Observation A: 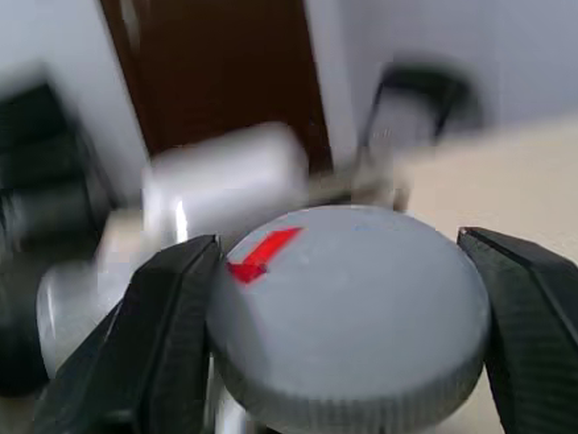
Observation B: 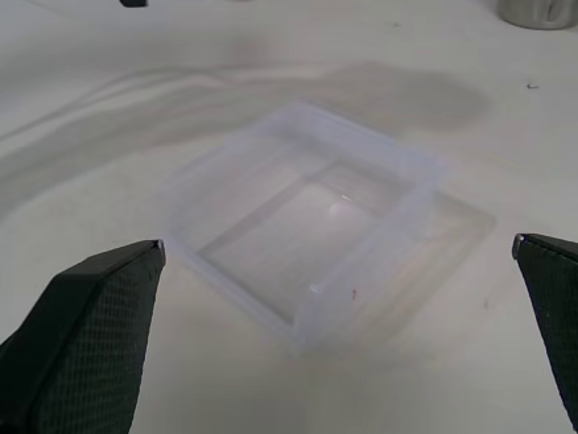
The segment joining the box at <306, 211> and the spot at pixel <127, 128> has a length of 17 cm.
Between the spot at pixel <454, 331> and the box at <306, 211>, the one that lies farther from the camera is the box at <306, 211>.
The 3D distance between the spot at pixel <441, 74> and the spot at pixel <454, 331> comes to 24 cm.
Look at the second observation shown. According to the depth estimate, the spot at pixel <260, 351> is 24 cm from the camera.
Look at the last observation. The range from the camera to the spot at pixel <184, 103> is 41 cm.
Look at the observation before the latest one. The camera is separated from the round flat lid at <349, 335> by 8 cm.
